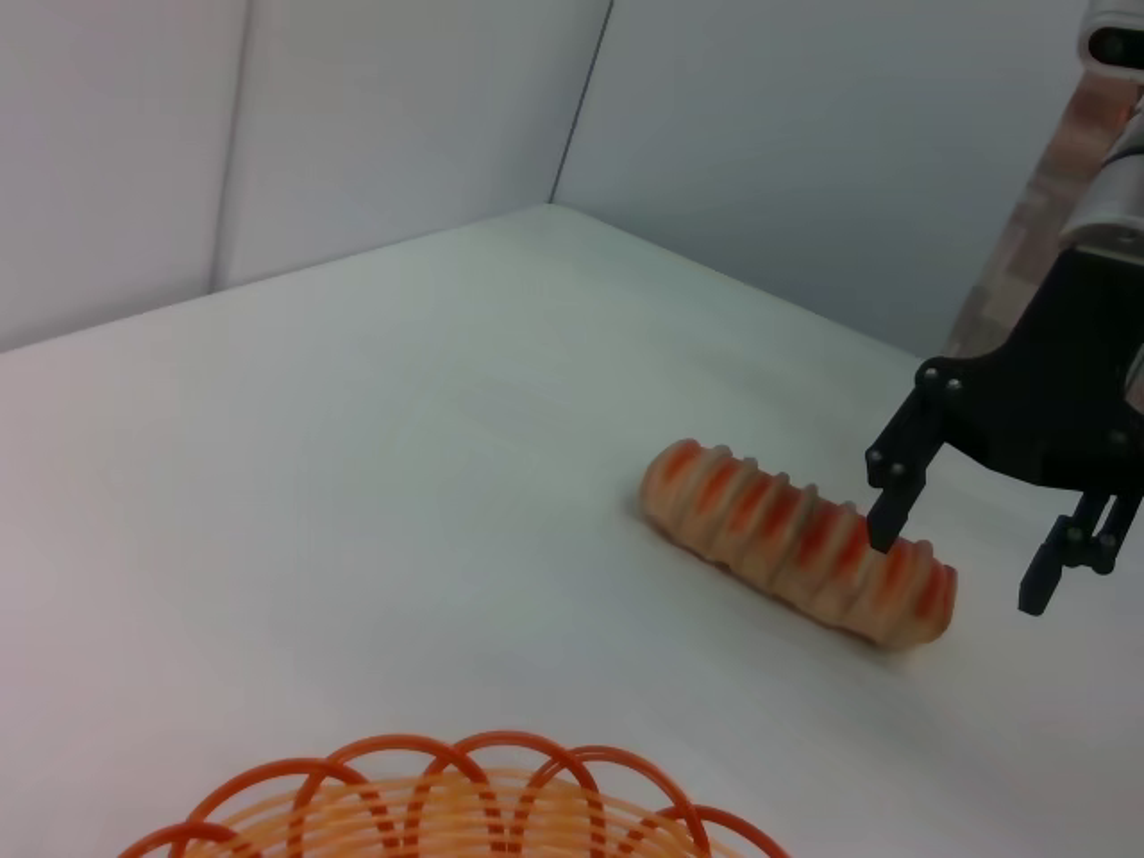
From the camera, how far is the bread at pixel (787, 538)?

17.6in

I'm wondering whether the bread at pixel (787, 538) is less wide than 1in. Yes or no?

no

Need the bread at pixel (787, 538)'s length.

5.5in

